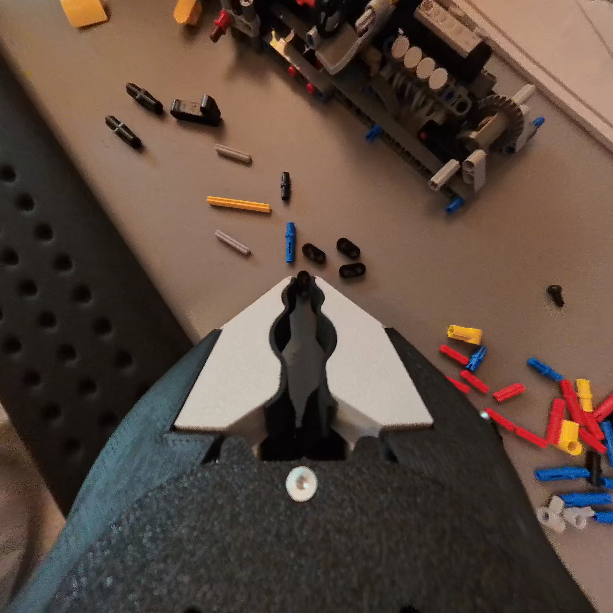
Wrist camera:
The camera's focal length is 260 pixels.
| distance from camera to point <322, 18> (centimetres) | 13.1 |
| which nearer point <109, 33> vs point <2, 556> | point <2, 556> |
| point <109, 33> ↔ point <184, 132> distance (centimetres) | 9.2 |
| point <299, 18> camera range (centimetres) | 15.7 |
| point <604, 191> or point <55, 37> nearer camera | point <604, 191> |
| measured depth of point <184, 132> (centimetres) | 16.7 |
